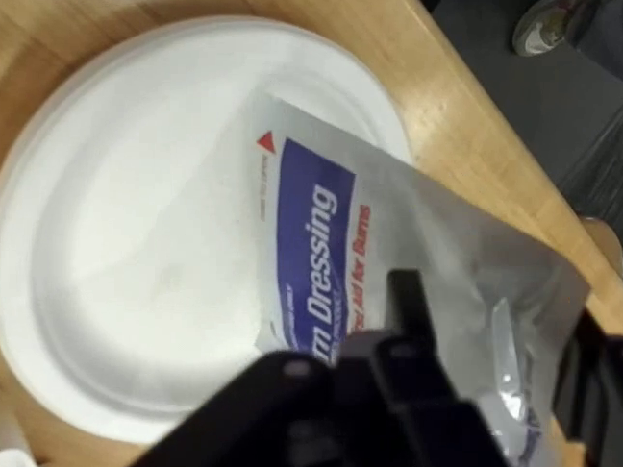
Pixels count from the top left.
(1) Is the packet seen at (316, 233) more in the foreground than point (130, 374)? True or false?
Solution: true
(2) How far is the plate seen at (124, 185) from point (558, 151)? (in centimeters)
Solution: about 201.1 centimeters
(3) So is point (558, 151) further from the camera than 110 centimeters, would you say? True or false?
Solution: true
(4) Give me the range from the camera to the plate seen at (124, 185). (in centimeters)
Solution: about 22.6 centimeters
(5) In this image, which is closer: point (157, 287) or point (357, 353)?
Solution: point (357, 353)
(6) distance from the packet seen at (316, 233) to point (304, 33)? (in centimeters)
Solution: about 7.1 centimeters
